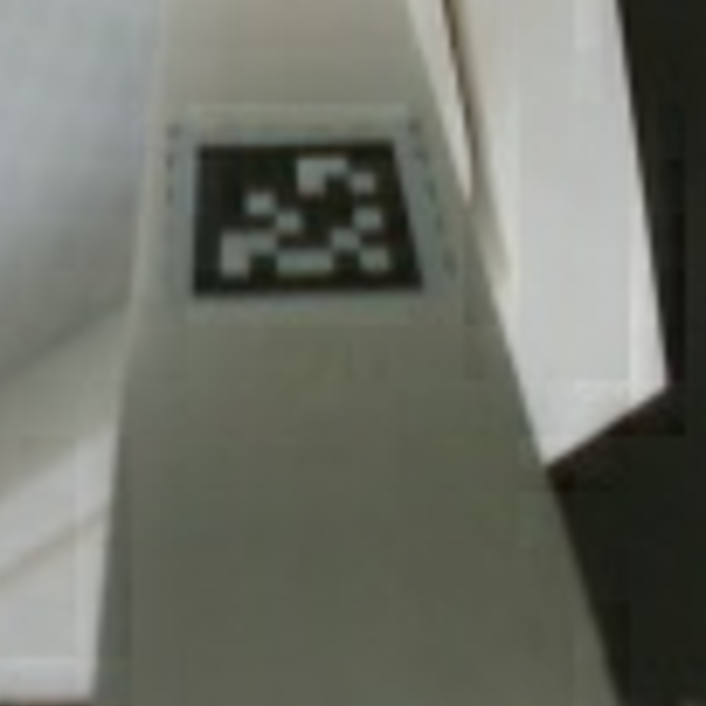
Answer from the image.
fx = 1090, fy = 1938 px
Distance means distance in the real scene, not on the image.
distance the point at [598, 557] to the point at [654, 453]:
1.6 cm
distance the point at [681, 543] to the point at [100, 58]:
12.3 cm
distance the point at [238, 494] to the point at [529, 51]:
9.5 cm
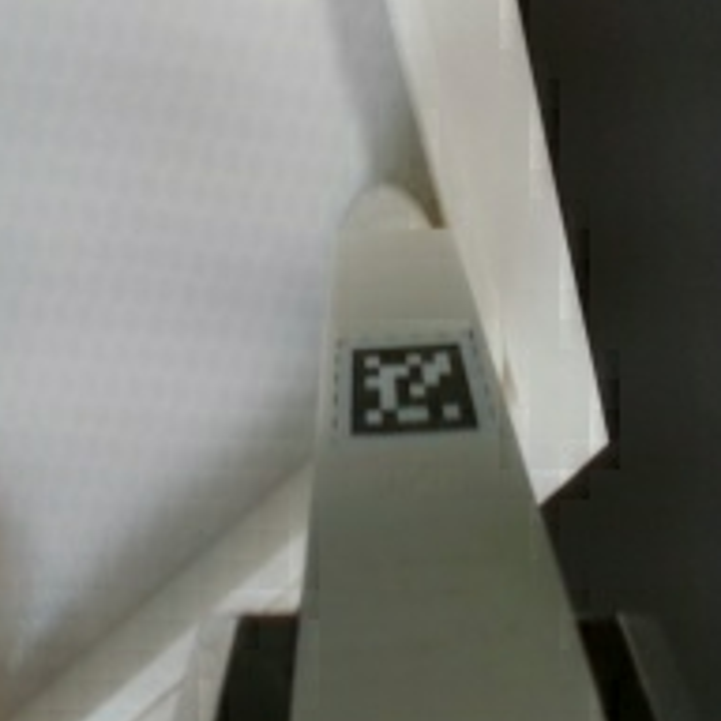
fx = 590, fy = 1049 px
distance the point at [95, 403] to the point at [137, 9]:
6.6 cm
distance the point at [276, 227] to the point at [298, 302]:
1.4 cm
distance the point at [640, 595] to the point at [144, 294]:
17.3 cm
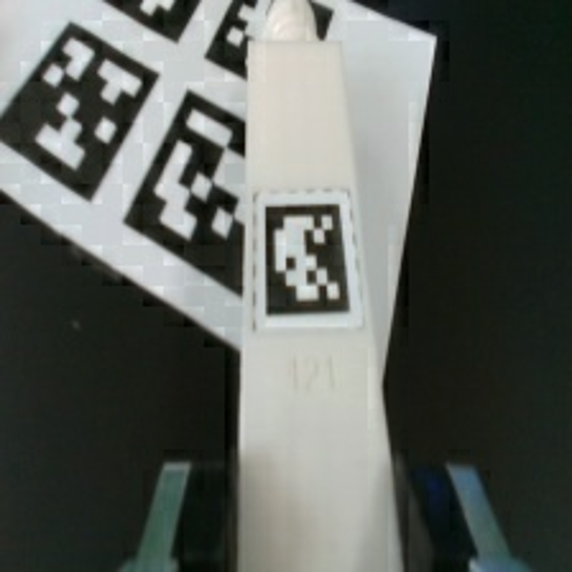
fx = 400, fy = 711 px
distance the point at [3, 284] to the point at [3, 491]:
4.3 cm
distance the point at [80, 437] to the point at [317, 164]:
8.2 cm
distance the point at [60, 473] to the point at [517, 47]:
22.2 cm
